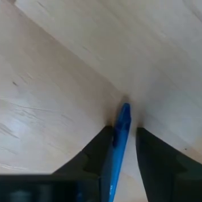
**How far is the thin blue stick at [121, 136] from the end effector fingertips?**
1.4 cm

